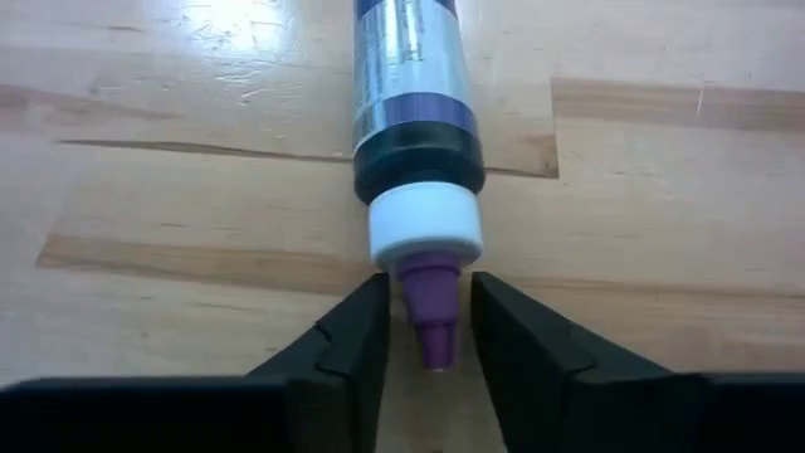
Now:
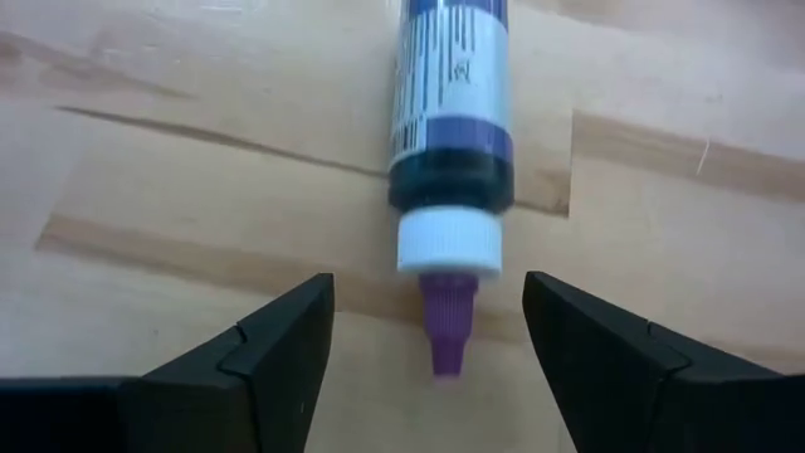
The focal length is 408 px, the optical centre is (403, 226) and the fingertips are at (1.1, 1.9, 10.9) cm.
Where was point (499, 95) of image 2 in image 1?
[452, 68]
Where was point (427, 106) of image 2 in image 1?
[381, 90]
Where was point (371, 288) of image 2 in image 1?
[357, 271]
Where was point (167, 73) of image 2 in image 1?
[156, 100]
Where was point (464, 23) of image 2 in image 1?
[411, 9]
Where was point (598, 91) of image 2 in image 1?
[575, 55]
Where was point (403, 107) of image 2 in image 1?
[360, 95]
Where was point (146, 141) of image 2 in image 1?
[137, 160]
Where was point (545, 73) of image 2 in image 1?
[517, 51]
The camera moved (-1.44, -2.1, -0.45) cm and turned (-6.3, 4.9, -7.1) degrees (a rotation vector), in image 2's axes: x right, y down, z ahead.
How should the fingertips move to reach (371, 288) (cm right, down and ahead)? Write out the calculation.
Match in image 1: (357, 271)
Lens distortion: small
With the camera's turn undone = (357, 271) rotated by (6.3, -4.9, 7.1) degrees = (319, 218)
Disparity in y = 218 - 288 = -70 px
Pixels from centre = 218 - 226 = -8 px
Depth = (focal length * move down - pixels from centre * move ahead) / disparity = (408 * (-2.1) - (-8) * (-0.45)) / (-70) = (-856.8 - 3.6) / (-70) = -860.4 / (-70) = 12.3 cm
Right of the camera = (x - centre x) * depth / focal length = (371 - 403) * 12.3 / 408 = -1.0 cm
Down from the camera = (y - centre y) * depth / focal length = (288 - 226) * 12.3 / 408 = 1.9 cm
Offset = (right, down, depth) - fingertips = (-1.0, 1.9, 12.3) - (1.1, 1.9, 10.9) = (-2.1, 0.0, 1.4) cm
Would closing now pinch that exact spot? maybe
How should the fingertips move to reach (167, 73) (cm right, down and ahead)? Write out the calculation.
Match in image 1: (156, 100)
Lens distortion: small
With the camera's turn undone = (156, 100) rotated by (6.3, -4.9, 7.1) degrees = (115, 4)
Disparity in y = 4 - 73 = -69 px
Pixels from centre = 4 - 226 = -222 px
Depth = (focal length * move down - pixels from centre * move ahead) / disparity = (408 * (-2.1) - (-222) * (-0.45)) / (-69) = (-856.8 - 99.9) / (-69) = -956.7 / (-69) = 13.9 cm
Right of the camera = (x - centre x) * depth / focal length = (167 - 403) * 13.9 / 408 = -8.0 cm
Down from the camera = (y - centre y) * depth / focal length = (73 - 226) * 13.9 / 408 = -5.2 cm
Offset = (right, down, depth) - fingertips = (-8.0, -5.2, 13.9) - (1.1, 1.9, 10.9) = (-9.1, -7.1, 3.0) cm
Would closing now pinch that exact spot? no
